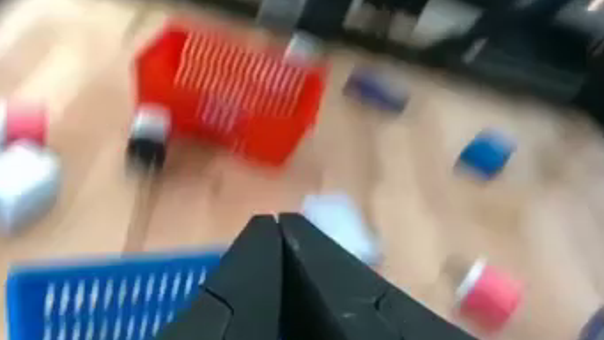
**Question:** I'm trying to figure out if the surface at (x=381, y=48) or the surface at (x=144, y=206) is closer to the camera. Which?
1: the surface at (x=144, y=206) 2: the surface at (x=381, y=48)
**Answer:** 1

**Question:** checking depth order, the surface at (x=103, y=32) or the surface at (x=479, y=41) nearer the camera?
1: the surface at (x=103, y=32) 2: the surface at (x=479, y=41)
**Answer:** 1

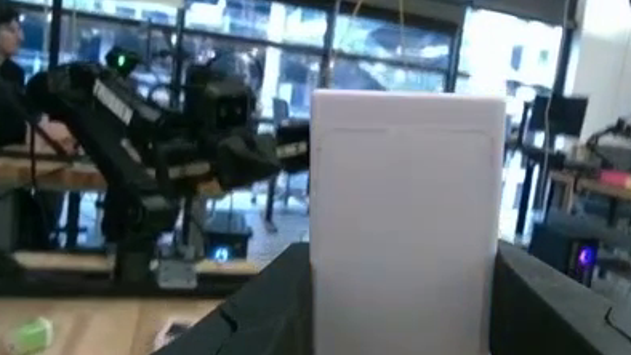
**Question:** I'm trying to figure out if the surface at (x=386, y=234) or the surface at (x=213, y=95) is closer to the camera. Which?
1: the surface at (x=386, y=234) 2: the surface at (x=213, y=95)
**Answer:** 1

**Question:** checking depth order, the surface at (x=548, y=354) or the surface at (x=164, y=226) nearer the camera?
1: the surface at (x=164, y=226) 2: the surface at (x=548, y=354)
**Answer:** 2

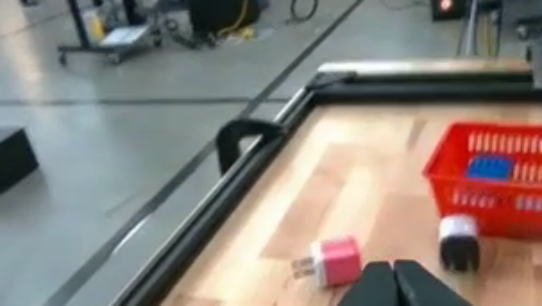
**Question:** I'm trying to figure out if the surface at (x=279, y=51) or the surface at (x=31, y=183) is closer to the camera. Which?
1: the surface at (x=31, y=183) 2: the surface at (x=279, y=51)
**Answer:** 1

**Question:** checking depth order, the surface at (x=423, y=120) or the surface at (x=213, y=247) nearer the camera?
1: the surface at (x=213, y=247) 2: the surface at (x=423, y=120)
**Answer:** 1

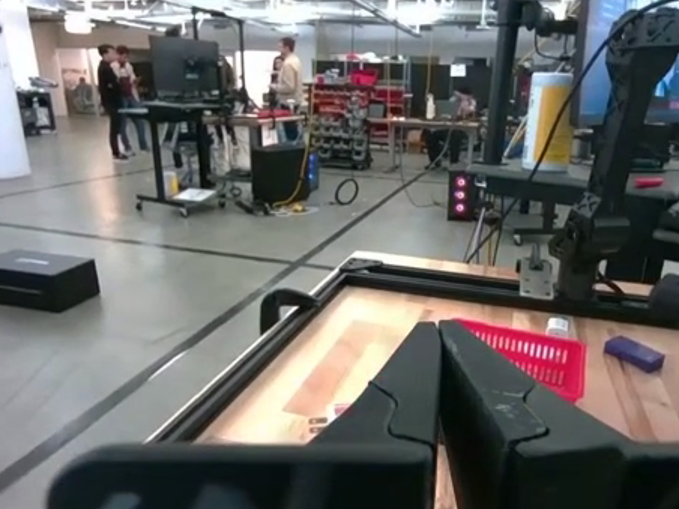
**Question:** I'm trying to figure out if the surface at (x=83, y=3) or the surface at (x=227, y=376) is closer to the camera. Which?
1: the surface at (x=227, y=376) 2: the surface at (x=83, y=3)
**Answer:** 1

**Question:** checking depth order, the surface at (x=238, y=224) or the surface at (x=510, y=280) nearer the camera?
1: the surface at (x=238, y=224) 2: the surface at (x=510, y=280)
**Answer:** 2

